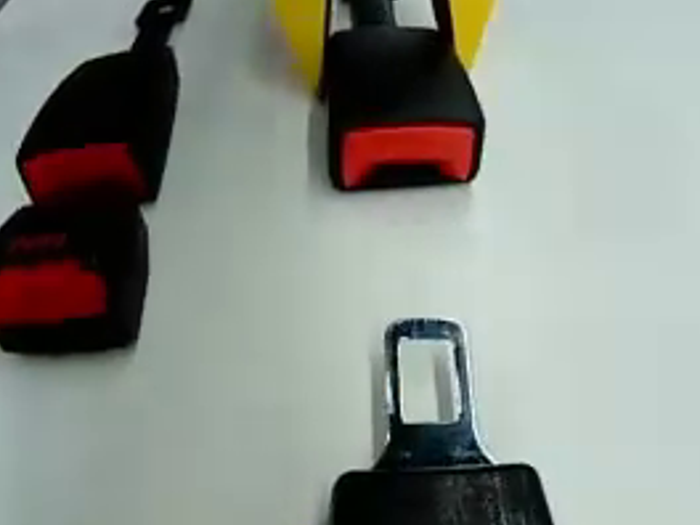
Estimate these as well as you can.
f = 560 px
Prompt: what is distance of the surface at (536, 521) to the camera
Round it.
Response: About 11 centimetres.

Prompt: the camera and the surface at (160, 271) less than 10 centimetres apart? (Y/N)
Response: N.

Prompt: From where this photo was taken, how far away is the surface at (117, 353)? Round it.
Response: About 16 centimetres.

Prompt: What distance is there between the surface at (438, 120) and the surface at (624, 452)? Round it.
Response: About 12 centimetres.

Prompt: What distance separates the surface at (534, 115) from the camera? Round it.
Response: About 23 centimetres.

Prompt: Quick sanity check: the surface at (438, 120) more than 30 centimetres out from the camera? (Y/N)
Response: N.

